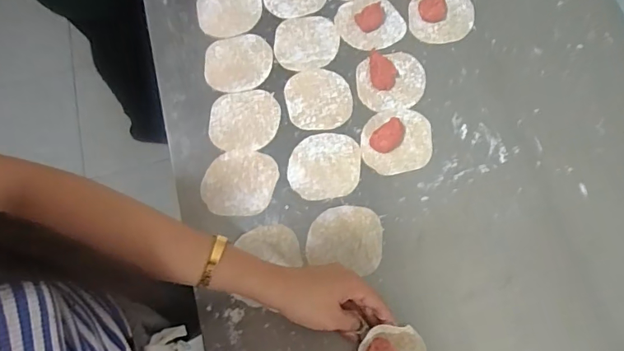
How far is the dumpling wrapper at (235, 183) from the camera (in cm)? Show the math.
Endpoints: (201, 182), (277, 182)
True size ≈ 8.9 cm
Size in pixels = 277 − 201 = 76 px
Focal length ≈ 460 px
Distance from the camera = focal length × true size ÷ size in pixels = 460 × 8.9 ÷ 76 = 53.9 cm
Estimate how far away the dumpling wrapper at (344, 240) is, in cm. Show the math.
Endpoints: (306, 240), (383, 240)
True size ≈ 8.6 cm
Size in pixels = 383 − 306 = 77 px
Distance from the camera = focal length × true size ÷ size in pixels = 460 × 8.6 ÷ 77 = 51.4 cm
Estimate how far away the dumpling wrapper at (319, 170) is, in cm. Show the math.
Endpoints: (287, 166), (360, 166)
True size ≈ 8.6 cm
Size in pixels = 360 − 287 = 73 px
Distance from the camera = focal length × true size ÷ size in pixels = 460 × 8.6 ÷ 73 = 54.2 cm
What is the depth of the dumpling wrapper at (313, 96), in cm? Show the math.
Endpoints: (284, 98), (352, 98)
True size ≈ 8.5 cm
Size in pixels = 352 − 284 = 68 px
Distance from the camera = focal length × true size ÷ size in pixels = 460 × 8.5 ÷ 68 = 57.5 cm
